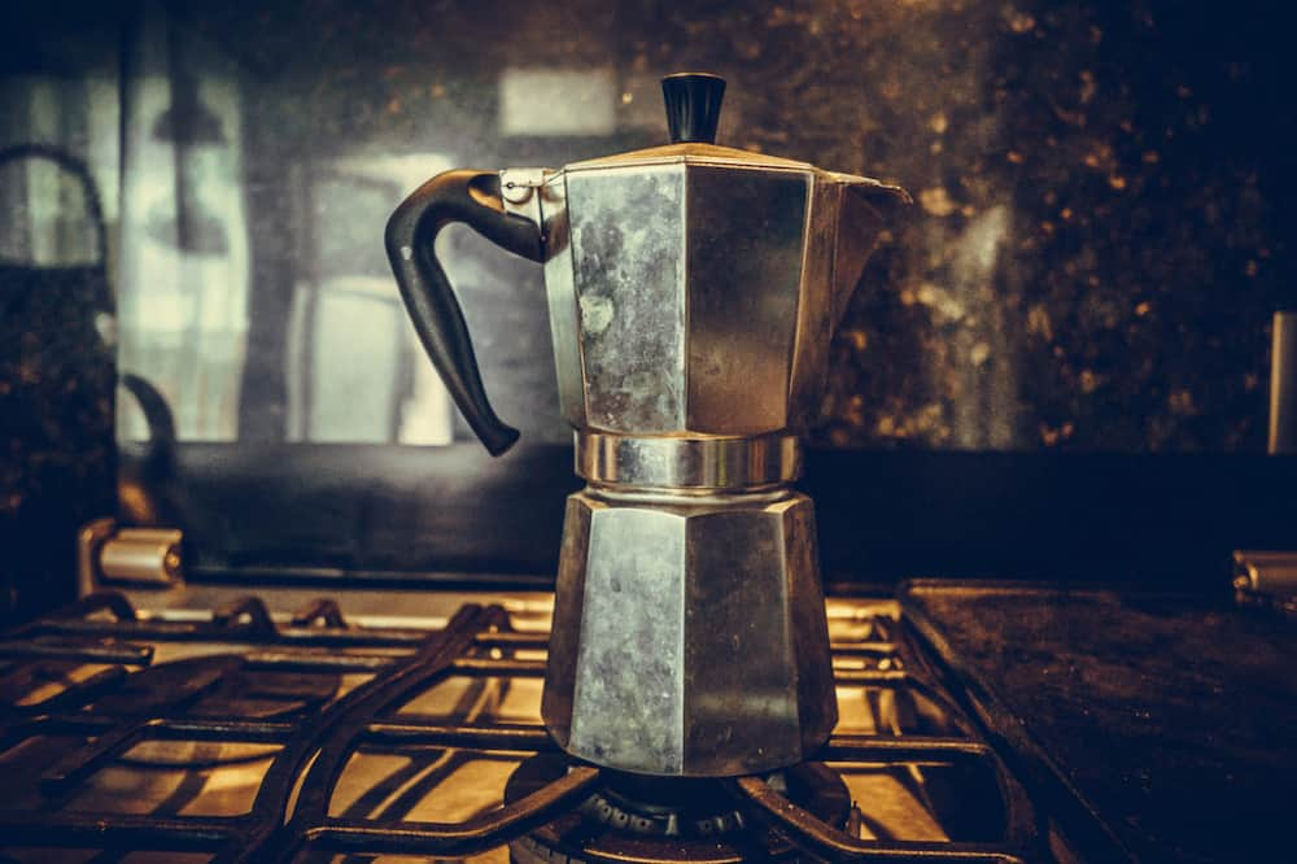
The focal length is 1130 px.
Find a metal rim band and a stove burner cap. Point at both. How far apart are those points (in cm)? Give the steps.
Metal rim band: at (688, 461), depth ~ 33.0 cm
Stove burner cap: at (666, 816), depth ~ 32.9 cm
Difference across the image ~ 10.4 cm
Depth difference = 33.0 - 32.9 = 0.1 cm
Distance = sqrt(difference across the image**2 + depth difference**2) = sqrt(10.4**2 + 0.1**2) = 10.4 cm
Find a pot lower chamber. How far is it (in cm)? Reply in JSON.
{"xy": [690, 610], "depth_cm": 33.1}
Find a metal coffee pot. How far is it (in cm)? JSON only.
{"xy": [672, 427], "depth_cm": 32.9}
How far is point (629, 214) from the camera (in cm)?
32.7
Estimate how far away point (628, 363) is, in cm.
33.3
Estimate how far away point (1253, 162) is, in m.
0.491
